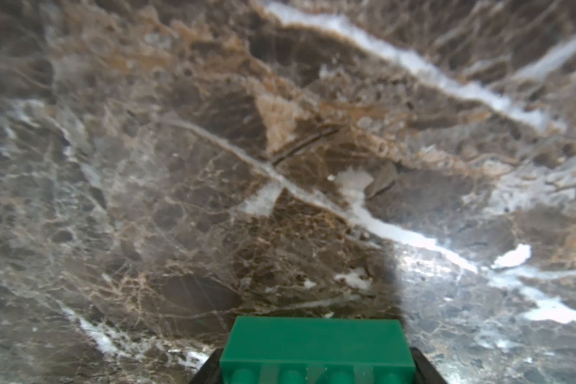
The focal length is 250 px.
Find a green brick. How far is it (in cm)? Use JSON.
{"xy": [325, 373], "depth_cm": 8.0}
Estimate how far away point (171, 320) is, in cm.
9.9
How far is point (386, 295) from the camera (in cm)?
9.2
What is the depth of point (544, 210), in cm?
7.8
